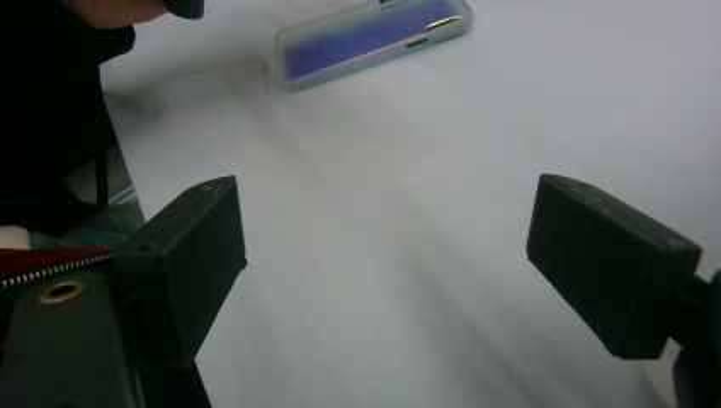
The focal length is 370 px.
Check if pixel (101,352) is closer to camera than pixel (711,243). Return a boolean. True
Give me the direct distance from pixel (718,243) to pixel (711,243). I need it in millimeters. Approx. 2 mm.
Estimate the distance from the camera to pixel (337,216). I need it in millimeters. Approx. 200 mm.
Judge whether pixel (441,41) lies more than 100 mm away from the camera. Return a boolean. True
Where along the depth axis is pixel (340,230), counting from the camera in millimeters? Approx. 195 mm.
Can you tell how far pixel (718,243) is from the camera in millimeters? Approx. 145 mm.
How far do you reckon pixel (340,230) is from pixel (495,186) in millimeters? Approx. 82 mm.
